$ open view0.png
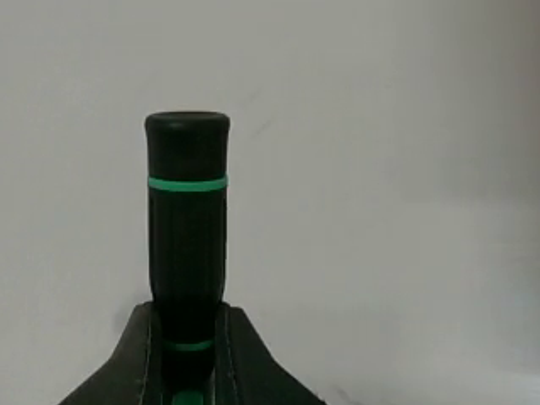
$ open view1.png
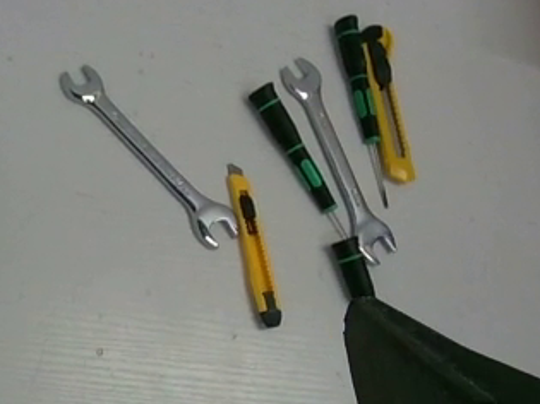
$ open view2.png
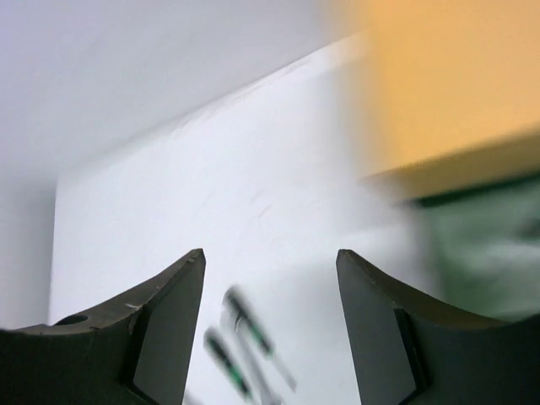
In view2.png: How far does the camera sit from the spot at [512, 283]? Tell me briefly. Roughly 0.305 metres.
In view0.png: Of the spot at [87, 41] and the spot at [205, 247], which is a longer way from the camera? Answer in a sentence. It's the spot at [87, 41].
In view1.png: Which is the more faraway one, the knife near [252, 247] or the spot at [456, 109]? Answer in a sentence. That's the spot at [456, 109].
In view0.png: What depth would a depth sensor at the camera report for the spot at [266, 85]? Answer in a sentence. It's about 0.480 metres away.
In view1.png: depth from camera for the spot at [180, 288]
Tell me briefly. 0.395 metres or so.
